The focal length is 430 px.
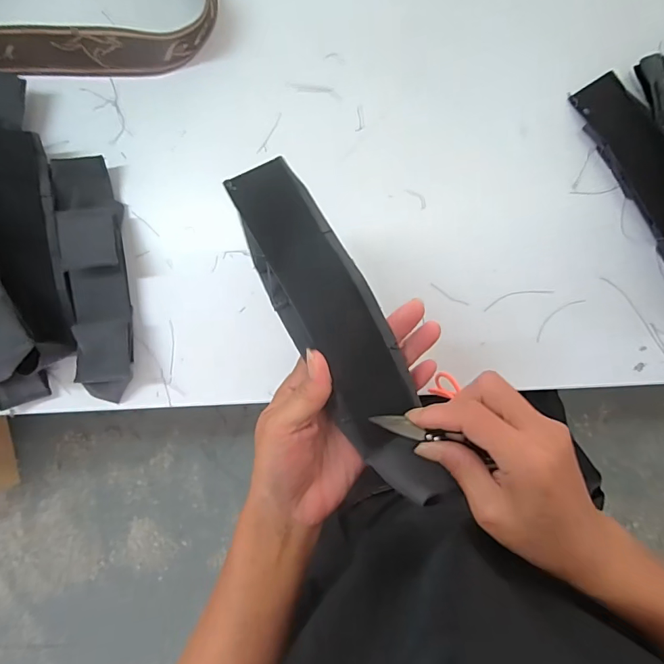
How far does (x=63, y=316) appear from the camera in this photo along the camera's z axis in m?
0.382

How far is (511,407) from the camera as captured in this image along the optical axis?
0.234 meters

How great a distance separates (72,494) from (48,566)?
0.909ft

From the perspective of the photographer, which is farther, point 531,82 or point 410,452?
point 531,82

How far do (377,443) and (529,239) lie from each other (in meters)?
0.240

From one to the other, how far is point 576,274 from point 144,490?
1270 millimetres

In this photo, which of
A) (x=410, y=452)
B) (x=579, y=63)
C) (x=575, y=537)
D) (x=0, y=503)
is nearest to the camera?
(x=575, y=537)

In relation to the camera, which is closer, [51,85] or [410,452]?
[410,452]

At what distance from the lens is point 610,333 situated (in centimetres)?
38.4

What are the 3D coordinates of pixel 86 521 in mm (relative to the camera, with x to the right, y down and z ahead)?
(-741, 573, 1310)

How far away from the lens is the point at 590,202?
1.245ft

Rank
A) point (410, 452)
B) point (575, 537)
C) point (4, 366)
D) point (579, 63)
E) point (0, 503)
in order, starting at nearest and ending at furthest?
point (575, 537) → point (410, 452) → point (4, 366) → point (579, 63) → point (0, 503)

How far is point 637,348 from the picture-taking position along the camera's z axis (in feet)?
1.254

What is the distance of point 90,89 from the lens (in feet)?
1.292

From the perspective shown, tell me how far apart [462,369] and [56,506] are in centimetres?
139.8

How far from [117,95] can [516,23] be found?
1.180 feet

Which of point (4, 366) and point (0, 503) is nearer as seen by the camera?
point (4, 366)

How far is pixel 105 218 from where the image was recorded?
37.7cm

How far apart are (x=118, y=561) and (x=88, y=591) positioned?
134mm

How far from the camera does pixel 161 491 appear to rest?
125.4 cm

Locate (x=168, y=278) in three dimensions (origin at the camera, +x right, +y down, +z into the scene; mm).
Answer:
(-150, -49, 398)

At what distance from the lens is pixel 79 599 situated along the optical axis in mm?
1322

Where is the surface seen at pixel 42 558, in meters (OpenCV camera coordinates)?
(-0.900, 0.705, 1.347)
